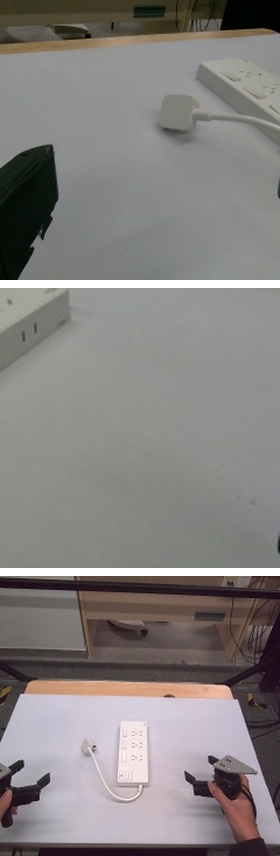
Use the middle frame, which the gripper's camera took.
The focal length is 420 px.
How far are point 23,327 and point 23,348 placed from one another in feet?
0.044

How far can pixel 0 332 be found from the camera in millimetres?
238

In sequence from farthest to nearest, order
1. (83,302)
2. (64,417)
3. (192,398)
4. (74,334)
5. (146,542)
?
(83,302) > (74,334) > (192,398) > (64,417) > (146,542)

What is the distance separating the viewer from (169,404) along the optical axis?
23.6cm

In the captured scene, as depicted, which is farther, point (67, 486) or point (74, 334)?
point (74, 334)

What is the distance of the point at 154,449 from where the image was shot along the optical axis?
207 mm

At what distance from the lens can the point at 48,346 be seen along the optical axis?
0.274 metres

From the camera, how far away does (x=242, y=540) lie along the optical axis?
173mm

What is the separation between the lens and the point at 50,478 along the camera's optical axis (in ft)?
0.609

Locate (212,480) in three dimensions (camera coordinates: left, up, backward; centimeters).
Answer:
(-3.1, -2.4, -19.6)

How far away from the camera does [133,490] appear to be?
0.610ft

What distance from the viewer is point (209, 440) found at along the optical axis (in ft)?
0.709

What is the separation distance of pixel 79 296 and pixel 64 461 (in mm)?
184

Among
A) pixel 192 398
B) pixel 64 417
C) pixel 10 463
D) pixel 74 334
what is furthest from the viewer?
pixel 74 334

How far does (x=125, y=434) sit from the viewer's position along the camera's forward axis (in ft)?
0.700

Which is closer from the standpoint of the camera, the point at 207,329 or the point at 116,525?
the point at 116,525

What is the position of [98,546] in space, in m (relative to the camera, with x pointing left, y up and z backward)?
(0.016, -0.046, -0.162)

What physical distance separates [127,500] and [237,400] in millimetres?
97

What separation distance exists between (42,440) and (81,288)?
18.4 centimetres

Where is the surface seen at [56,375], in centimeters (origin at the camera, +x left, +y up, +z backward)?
(5.1, 3.2, -24.9)

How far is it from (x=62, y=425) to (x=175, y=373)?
82 millimetres

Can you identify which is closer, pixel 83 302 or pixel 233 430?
pixel 233 430

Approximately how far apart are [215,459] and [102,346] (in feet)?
0.383
